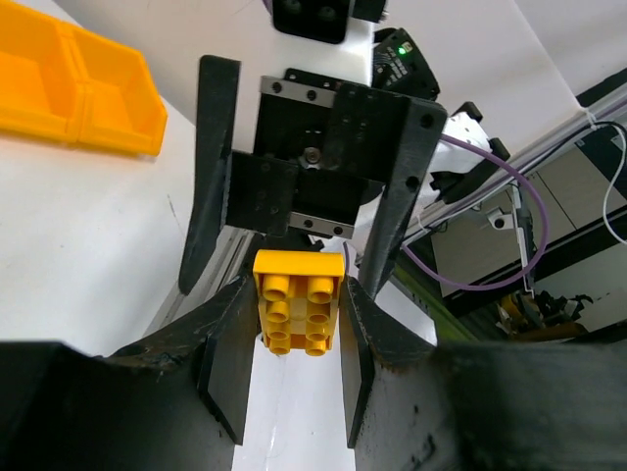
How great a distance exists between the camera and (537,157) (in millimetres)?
720

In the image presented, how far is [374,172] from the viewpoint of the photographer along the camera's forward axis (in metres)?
0.221

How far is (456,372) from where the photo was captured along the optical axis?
0.111 ft

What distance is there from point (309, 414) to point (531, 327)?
175.28 inches

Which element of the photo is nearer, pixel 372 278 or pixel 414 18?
pixel 372 278

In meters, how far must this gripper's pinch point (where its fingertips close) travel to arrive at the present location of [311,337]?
0.027

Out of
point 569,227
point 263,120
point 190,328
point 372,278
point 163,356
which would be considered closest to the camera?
point 163,356

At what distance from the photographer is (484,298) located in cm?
347.3

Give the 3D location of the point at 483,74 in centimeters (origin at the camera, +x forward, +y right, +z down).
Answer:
(68.7, 30.6, -29.7)

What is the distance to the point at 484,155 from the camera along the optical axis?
1.451 feet

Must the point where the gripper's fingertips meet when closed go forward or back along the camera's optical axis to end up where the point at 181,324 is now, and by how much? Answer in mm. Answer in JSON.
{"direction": "back", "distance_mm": 58}

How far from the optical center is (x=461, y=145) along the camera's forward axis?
42.9 centimetres

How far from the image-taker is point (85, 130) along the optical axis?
51.4 cm

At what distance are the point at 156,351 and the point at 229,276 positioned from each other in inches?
22.21

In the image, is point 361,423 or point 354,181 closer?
point 361,423

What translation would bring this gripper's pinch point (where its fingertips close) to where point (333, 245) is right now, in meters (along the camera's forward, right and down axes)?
(0.401, 0.035, -0.007)

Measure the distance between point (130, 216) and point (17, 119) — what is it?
171 millimetres

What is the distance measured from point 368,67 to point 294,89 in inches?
1.74

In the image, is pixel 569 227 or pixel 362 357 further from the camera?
pixel 569 227

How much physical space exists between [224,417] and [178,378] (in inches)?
1.45

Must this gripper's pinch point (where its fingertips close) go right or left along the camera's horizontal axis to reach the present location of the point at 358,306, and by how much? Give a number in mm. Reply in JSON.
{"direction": "right", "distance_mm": 18}

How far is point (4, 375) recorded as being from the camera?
0.032 m

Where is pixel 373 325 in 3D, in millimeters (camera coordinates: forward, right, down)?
(91, 14, 20)

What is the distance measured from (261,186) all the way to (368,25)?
0.107 m

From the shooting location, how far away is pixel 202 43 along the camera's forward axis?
0.713 meters

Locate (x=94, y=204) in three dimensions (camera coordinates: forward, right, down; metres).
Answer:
(0.510, -0.293, -0.046)

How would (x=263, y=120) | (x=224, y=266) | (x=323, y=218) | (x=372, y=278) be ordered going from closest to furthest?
1. (x=372, y=278)
2. (x=263, y=120)
3. (x=323, y=218)
4. (x=224, y=266)
